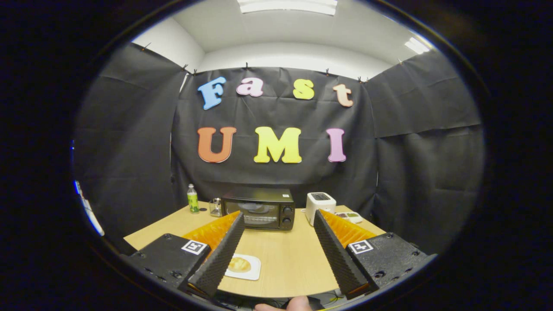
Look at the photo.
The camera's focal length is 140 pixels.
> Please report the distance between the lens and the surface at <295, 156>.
103.8 cm
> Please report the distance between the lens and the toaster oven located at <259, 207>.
57.1 cm
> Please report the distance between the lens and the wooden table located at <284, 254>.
41.4 cm
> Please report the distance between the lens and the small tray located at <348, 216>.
70.0 cm
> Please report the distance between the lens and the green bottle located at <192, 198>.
67.1 cm
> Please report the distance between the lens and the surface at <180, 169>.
94.5 cm
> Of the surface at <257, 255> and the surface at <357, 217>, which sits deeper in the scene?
the surface at <357, 217>
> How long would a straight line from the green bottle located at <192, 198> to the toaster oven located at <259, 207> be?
42.4 cm
